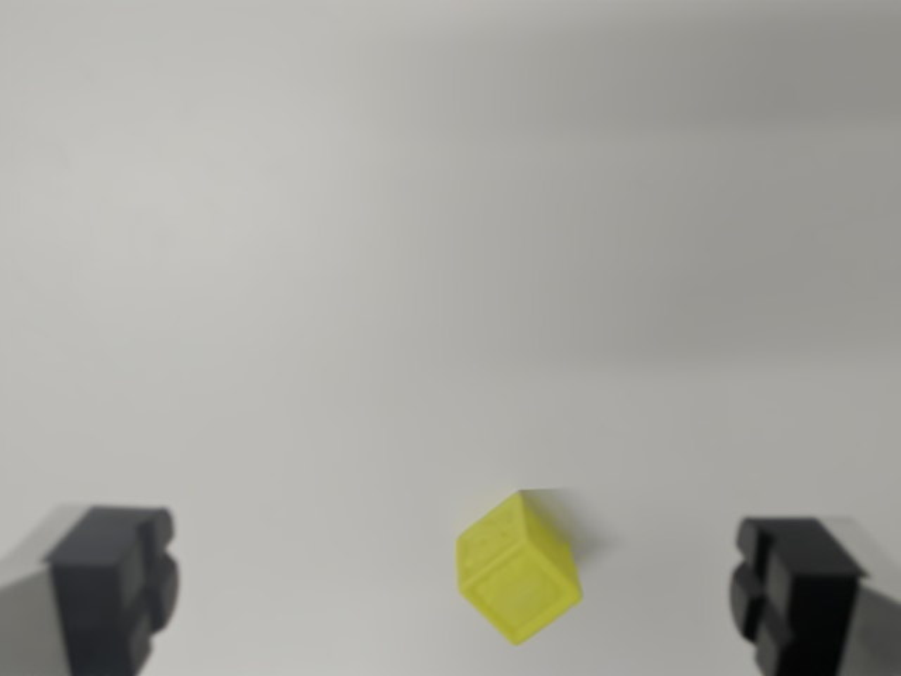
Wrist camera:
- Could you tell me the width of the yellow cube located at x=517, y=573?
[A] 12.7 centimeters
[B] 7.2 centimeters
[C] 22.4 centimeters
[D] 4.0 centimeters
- [B] 7.2 centimeters
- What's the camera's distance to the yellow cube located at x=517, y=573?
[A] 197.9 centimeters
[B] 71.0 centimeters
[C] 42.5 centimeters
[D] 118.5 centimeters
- [C] 42.5 centimeters
